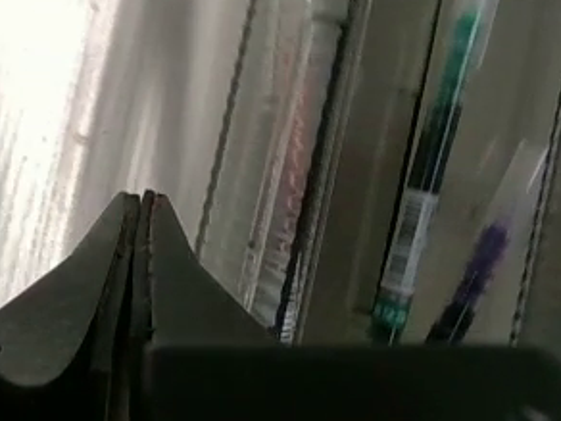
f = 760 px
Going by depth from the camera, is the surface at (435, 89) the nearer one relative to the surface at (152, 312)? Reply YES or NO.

NO

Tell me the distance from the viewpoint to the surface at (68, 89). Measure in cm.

23.7

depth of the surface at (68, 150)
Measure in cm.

24.1

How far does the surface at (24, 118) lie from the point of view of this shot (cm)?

23.2

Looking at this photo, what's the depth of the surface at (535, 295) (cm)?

20.4

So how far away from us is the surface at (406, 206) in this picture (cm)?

23.0

